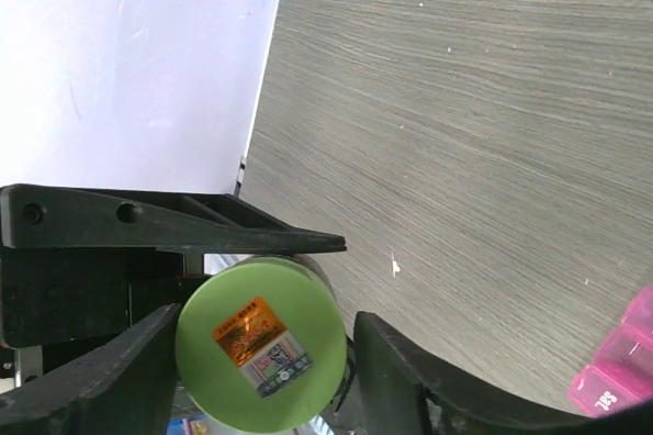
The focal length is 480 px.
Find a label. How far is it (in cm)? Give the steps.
Location: (263, 350)
Edge pixels: (235, 314), (289, 381)
Apparent span = √((289 − 235)² + (381 − 314)²) = 86 px
Actual span ≈ 2.4 cm
Depth = focal length × actual span ÷ apparent span = 480 × 2.4 ÷ 86 = 13.4 cm
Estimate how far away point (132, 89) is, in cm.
63.2
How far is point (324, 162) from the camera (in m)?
0.526
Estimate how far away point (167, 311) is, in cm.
13.9
